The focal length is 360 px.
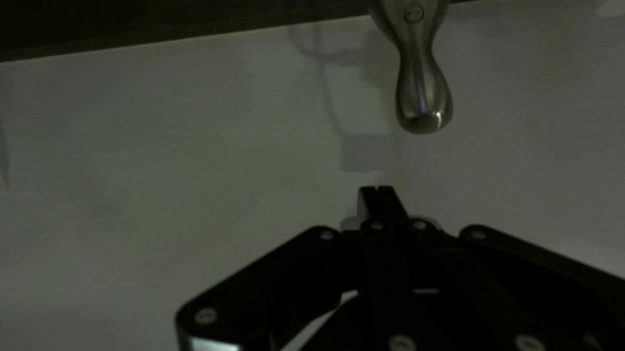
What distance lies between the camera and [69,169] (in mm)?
380

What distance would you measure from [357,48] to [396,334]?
0.295 meters

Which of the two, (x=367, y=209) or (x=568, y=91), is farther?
(x=568, y=91)

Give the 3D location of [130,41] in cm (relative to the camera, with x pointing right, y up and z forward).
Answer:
(-18.6, 13.7, 36.2)

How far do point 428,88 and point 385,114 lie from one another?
0.160 metres

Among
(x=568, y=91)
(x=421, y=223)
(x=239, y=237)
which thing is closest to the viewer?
(x=421, y=223)

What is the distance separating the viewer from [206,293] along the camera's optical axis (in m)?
0.093

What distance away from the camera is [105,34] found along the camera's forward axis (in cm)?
36.6

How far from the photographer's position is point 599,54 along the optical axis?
292 millimetres

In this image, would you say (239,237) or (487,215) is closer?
(487,215)

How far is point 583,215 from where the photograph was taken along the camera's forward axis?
30.4 centimetres

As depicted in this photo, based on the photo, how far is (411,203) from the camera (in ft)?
1.070

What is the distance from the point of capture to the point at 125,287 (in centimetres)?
38.6

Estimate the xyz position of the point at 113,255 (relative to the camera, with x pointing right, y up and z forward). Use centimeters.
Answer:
(-21.5, -8.4, 38.3)

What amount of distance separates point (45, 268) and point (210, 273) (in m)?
0.190

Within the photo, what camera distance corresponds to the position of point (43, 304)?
40.2 centimetres

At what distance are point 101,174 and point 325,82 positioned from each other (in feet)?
0.830

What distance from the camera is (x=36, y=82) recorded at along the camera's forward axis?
0.383 m

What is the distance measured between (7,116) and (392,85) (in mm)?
411

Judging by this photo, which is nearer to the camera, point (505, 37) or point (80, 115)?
point (505, 37)

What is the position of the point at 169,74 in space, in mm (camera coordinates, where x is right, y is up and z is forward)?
(-145, 102, 358)

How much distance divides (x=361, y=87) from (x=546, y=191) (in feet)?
0.601

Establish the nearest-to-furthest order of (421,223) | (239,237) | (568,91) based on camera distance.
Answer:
1. (421,223)
2. (568,91)
3. (239,237)
